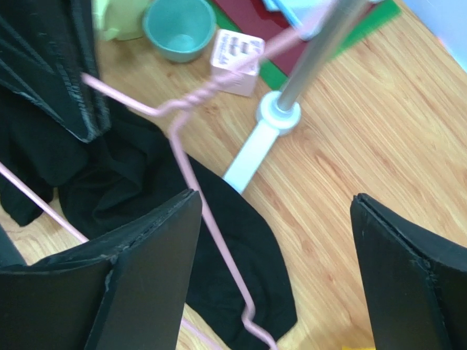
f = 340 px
The remaining forward travel before the fingers are even with the green cup is 371 mm.
The remaining forward travel before the fingers are even with the pink cube is 314 mm.
The green cup is positioned to the gripper's left.
The side-to-side move that centers the gripper on the pink cube is 54 mm to the left.
